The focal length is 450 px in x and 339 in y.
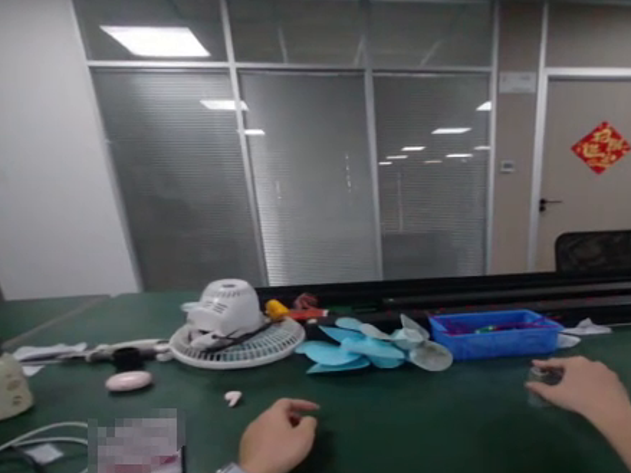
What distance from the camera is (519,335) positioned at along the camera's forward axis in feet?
2.156

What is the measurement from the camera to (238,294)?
2.399 feet

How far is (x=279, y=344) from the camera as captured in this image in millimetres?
723

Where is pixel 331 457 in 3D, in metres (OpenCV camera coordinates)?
(0.014, 0.292, 0.411)

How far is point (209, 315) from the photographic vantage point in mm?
697

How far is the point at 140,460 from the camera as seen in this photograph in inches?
16.08

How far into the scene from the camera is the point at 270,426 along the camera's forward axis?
1.364 ft

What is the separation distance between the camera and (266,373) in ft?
2.262

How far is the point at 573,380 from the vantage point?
402 mm

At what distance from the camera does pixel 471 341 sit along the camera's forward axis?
0.665 m
